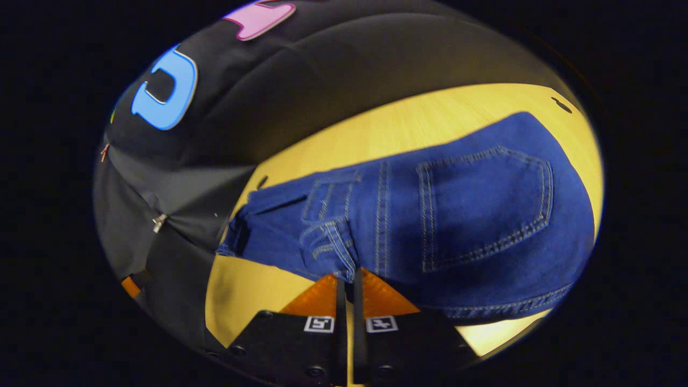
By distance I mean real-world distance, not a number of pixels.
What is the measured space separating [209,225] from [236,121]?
1.591 feet

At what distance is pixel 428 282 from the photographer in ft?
0.345

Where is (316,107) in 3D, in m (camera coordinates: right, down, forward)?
(-0.059, -0.213, 0.310)

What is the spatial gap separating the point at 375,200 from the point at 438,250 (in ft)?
0.267

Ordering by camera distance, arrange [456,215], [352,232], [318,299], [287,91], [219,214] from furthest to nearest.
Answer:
[219,214] → [287,91] → [352,232] → [456,215] → [318,299]

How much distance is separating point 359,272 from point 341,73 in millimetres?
335

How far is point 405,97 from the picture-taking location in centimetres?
28.7

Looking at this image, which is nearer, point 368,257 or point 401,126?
point 368,257

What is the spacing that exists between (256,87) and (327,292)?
376 millimetres

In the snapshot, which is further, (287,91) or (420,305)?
(287,91)

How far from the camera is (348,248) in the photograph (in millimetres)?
153

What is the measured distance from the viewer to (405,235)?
0.451 feet

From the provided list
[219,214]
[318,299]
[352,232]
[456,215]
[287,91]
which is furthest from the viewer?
[219,214]

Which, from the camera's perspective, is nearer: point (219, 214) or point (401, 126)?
point (401, 126)

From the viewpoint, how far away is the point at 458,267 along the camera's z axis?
0.099m

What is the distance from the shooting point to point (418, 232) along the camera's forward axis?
0.132 m

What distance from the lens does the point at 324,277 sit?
124 millimetres

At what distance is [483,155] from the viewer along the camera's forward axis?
0.434 ft

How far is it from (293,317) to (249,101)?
39.4 cm

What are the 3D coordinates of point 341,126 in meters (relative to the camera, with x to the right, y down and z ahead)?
(-0.010, -0.182, 0.358)

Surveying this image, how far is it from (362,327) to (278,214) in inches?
9.05

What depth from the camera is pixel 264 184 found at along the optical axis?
404 millimetres

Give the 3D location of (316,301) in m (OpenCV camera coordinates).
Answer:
(-0.018, 0.072, 0.087)
